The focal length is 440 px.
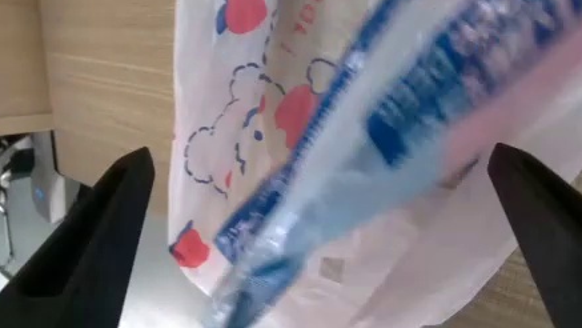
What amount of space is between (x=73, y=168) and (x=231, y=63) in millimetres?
313

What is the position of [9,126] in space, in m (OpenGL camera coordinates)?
(-0.308, 0.042, -0.474)

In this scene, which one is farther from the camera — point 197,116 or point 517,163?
point 197,116

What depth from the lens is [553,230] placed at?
0.093 meters

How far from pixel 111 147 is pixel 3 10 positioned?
0.180 meters

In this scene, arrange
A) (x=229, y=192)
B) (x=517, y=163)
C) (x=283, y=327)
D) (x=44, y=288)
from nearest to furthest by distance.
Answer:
1. (x=44, y=288)
2. (x=517, y=163)
3. (x=283, y=327)
4. (x=229, y=192)

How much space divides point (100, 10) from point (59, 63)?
0.097m

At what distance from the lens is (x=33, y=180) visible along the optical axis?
1.660 metres

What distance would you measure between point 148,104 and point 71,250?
0.299 m

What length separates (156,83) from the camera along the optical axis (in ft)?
1.168

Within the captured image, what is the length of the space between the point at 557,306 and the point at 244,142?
0.188m

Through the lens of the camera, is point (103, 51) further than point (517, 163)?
Yes

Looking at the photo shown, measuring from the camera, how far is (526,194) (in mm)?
105

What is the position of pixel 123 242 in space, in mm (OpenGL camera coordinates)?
(-39, -18, -100)

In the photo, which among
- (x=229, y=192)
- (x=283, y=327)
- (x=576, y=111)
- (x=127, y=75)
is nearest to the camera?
(x=576, y=111)

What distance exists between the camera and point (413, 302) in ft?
0.540

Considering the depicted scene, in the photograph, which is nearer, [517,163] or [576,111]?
[517,163]

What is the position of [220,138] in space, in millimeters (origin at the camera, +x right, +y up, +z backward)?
(-39, 14, -240)

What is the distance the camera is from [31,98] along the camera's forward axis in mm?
478

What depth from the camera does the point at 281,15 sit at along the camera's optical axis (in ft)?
0.830

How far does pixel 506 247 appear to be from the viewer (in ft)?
0.544

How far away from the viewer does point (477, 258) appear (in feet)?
0.535

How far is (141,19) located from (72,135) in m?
0.172
